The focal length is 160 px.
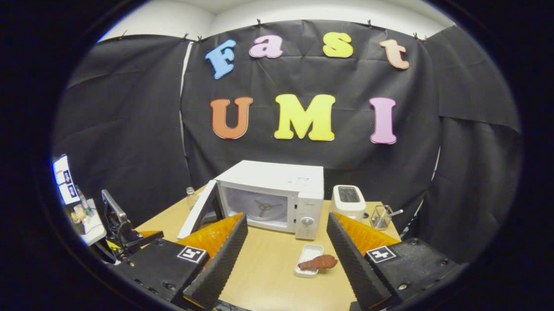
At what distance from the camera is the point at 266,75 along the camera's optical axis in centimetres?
89.7

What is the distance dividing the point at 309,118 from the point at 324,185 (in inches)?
19.03

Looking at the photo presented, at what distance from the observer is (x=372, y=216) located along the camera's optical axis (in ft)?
2.021

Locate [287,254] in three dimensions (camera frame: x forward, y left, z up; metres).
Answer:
(0.476, -0.036, -0.417)

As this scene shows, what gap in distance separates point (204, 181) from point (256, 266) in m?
0.940

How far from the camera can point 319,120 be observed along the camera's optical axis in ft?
2.919

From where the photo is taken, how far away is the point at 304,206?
0.484 meters

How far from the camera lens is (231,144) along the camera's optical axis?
104.4 cm

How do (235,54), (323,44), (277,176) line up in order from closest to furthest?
(277,176)
(323,44)
(235,54)

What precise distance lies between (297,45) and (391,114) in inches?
30.59

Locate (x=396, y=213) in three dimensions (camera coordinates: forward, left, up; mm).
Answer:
(469, -495, -275)

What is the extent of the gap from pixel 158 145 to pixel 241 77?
75.5cm

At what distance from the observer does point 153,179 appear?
2.775 ft

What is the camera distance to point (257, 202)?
0.730 meters

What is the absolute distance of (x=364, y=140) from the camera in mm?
812

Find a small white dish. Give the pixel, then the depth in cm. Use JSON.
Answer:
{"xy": [312, 251], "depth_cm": 47.2}

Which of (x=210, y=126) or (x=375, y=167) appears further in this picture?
(x=210, y=126)

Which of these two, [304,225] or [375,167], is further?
[375,167]
